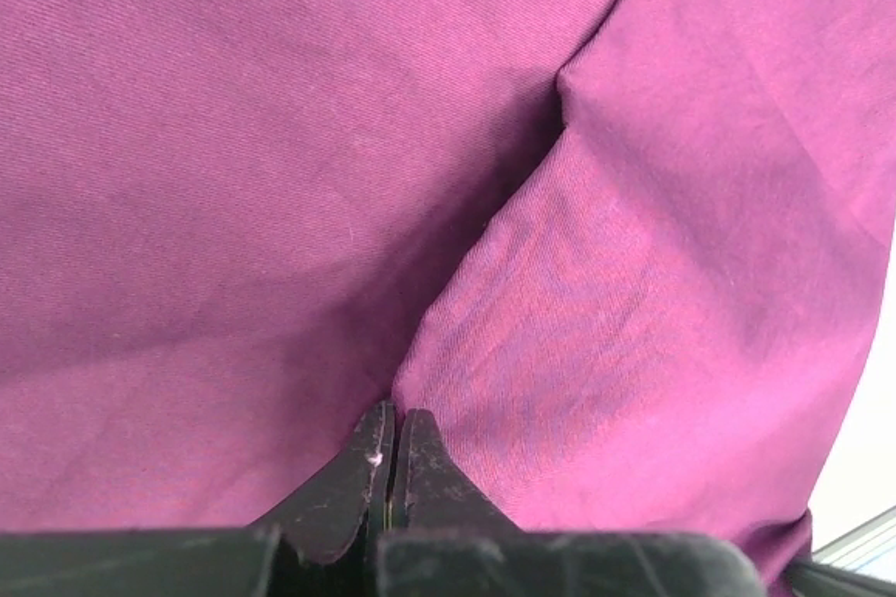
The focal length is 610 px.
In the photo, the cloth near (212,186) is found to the left of the gripper.
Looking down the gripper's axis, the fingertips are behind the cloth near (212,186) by 1.4 inches.
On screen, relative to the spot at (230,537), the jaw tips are higher.
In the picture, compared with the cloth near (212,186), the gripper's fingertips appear lower.
